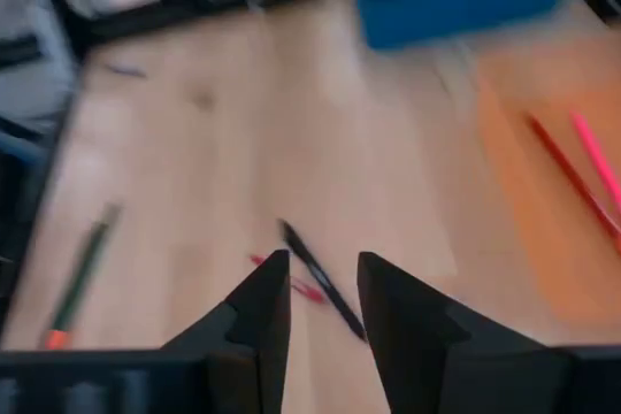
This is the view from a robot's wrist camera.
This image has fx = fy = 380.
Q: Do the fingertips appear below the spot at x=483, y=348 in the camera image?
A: No.
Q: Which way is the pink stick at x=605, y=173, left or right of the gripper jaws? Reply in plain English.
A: Horizontally, the pink stick at x=605, y=173 is offset from the gripper to the right.
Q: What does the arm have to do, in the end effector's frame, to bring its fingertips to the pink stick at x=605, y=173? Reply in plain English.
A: Measured from the fingertips in the gripper's frame, the pink stick at x=605, y=173 lies 27.7 centimetres right, 3.7 centimetres down and 23.4 centimetres forward.
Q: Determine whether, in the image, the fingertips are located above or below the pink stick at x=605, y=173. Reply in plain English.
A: The fingertips appear below the pink stick at x=605, y=173 in the image.
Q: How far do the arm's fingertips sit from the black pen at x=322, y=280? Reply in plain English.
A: The separation between the fingertips and the black pen at x=322, y=280 measures 24.4 centimetres.
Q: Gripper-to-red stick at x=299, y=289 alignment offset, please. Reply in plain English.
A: You point straight at the red stick at x=299, y=289 after moving 0.5 centimetres left and 14.3 centimetres down.
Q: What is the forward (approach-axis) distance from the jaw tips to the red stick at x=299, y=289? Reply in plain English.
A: Counting only the direction the gripper points, the red stick at x=299, y=289 is ahead of the jaw tips by 20.6 centimetres.
